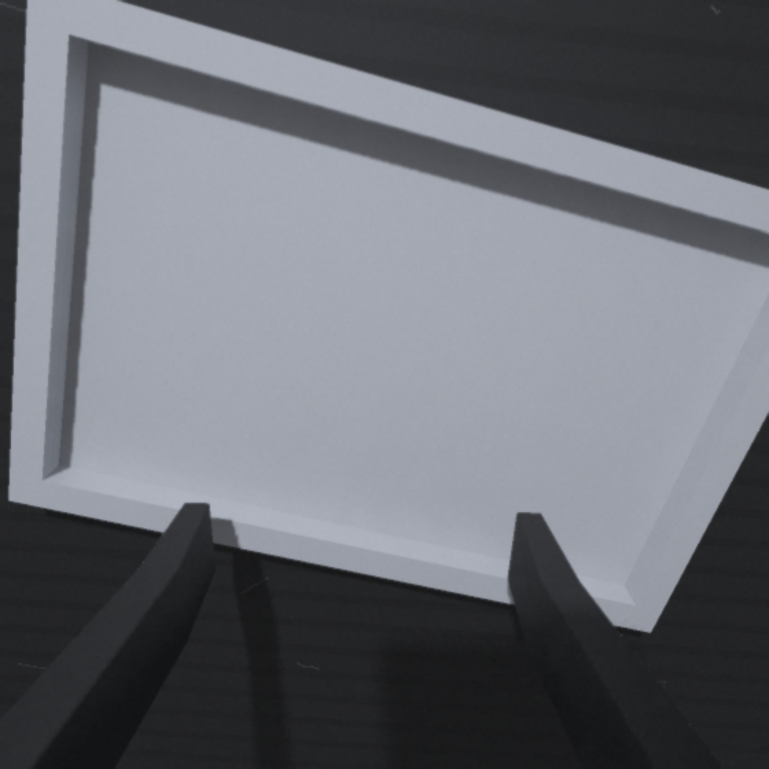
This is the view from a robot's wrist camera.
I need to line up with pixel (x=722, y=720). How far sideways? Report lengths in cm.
11.7 centimeters right
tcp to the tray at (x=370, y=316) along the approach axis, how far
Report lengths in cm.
approx. 2.0 centimeters
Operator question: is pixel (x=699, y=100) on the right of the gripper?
yes
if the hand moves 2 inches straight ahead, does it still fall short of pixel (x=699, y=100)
no
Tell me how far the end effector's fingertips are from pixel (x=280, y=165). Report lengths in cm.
approx. 8.9 centimeters
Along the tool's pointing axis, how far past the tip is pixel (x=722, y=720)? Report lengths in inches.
approx. 0.8 inches
